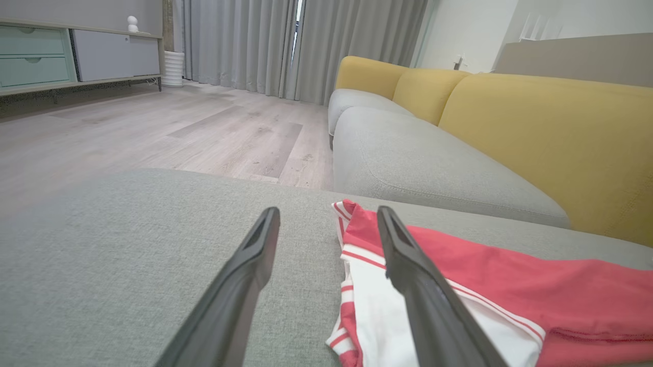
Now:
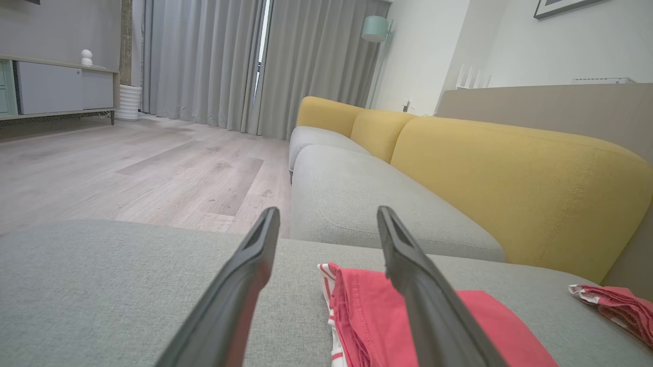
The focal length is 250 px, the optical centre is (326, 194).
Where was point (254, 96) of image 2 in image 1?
[292, 59]
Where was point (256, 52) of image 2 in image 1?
[294, 12]
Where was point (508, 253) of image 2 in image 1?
[574, 223]
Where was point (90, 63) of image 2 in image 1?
[136, 29]
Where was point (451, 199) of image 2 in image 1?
[508, 164]
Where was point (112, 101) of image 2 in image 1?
[158, 67]
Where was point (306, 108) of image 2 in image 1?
[346, 69]
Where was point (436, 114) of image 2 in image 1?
[494, 70]
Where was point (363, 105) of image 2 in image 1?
[407, 64]
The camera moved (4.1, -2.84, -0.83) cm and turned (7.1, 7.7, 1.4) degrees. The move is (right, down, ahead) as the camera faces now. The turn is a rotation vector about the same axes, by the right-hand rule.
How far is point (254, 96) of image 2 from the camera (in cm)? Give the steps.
Same point in image 1: (292, 59)
Lens distortion: small
Without the rotation = (292, 59) rotated by (-7.1, -7.7, -1.4) degrees = (257, 95)
Parallax in x = 257 − 254 = 3 px, too small to triangulate
Depth by eye ≈ 334.6 cm
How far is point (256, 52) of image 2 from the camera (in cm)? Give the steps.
Same point in image 1: (294, 12)
Lens distortion: small
Without the rotation = (294, 12) rotated by (-7.1, -7.7, -1.4) degrees = (259, 53)
Parallax in x = 259 − 256 = 3 px, too small to triangulate
Depth by eye ≈ 318.1 cm
